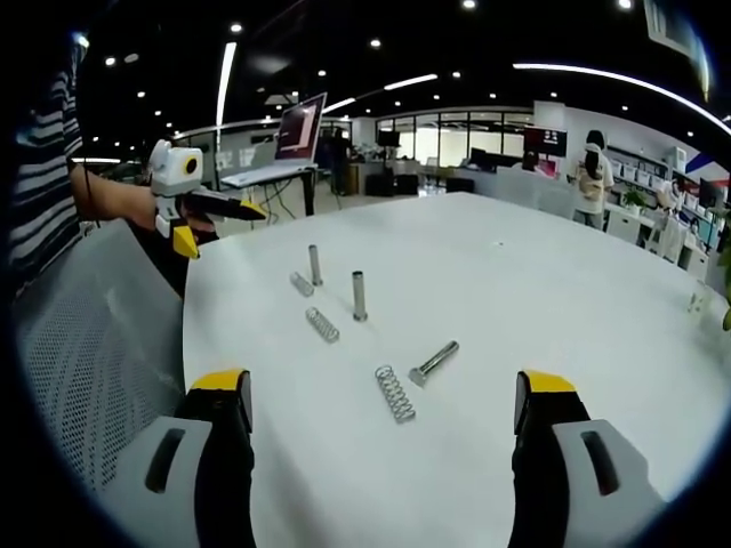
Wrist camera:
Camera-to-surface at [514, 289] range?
31.8 centimeters

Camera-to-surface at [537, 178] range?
93.7 centimeters

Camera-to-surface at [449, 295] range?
31.2 centimeters

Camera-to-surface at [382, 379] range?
19.3 centimeters

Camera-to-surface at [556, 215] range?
86.4 centimeters

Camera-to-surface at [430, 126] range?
490.2 centimeters

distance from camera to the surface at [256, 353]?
21.7 centimeters

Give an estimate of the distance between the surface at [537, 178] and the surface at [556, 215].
21.5 centimeters

